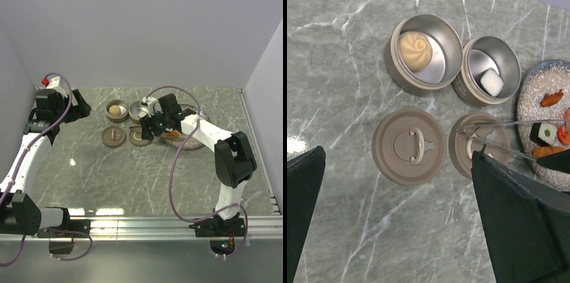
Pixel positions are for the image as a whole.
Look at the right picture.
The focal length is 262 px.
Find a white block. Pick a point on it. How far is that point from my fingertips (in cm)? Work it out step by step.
Where the fingertips would meet: pixel (397, 155), depth ~ 14.9 cm
White block: pixel (492, 81), depth ~ 44.5 cm
Ahead = object depth - fingertip depth = 44.5 - 14.9 = 29.6 cm
Right of the fingertips ~ 15.0 cm
Down from the fingertips ~ -9.1 cm
Total distance = sqrt(ahead**2 + right**2 + down**2) = sqrt(29.6**2 + 15.0**2 + (-9.1)**2) = 34.4 cm
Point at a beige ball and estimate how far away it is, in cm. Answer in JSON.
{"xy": [415, 48], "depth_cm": 38.6}
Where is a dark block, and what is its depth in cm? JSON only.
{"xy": [543, 133], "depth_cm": 48.0}
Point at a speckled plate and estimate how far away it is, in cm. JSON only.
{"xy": [535, 89], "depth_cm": 51.9}
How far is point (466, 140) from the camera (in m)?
0.434
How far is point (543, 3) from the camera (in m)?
0.582
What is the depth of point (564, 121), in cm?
53.6
